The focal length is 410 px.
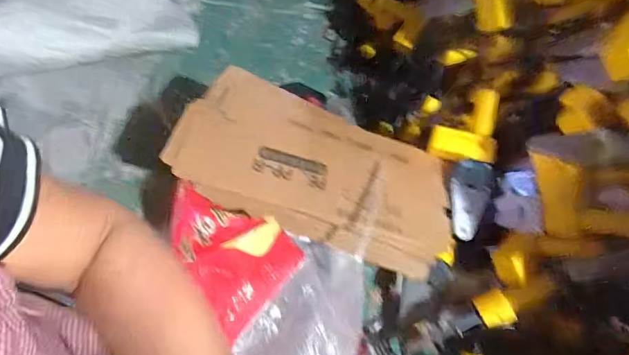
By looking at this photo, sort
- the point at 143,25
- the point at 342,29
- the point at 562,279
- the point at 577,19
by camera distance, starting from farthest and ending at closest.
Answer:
the point at 342,29 > the point at 143,25 > the point at 577,19 > the point at 562,279

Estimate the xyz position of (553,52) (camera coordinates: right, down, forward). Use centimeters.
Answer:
(44.6, -23.3, 75.4)

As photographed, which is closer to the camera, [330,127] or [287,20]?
[330,127]

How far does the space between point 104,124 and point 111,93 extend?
0.08m

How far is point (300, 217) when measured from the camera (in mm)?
698

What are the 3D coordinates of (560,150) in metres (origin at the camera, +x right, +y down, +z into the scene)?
(0.397, -0.044, 0.656)

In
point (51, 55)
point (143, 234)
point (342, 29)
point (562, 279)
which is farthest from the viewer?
point (342, 29)

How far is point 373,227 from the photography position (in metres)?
0.70

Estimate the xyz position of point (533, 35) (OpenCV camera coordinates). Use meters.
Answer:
(0.412, -0.267, 0.764)

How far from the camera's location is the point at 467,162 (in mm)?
744

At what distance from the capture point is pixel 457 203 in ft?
2.41

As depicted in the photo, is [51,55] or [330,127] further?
[51,55]

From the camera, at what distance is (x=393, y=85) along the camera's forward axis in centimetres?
100.6

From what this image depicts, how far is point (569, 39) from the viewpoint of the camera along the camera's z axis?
733 mm

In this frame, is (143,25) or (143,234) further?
(143,25)

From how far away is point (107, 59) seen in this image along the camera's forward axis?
2.976 feet

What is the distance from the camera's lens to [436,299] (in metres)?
0.74

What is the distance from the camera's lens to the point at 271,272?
566 mm

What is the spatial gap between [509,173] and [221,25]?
875 millimetres

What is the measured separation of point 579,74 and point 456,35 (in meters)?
0.26

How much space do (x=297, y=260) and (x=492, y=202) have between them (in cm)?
38.4

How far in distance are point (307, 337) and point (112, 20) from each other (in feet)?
2.58

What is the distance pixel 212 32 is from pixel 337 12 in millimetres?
363
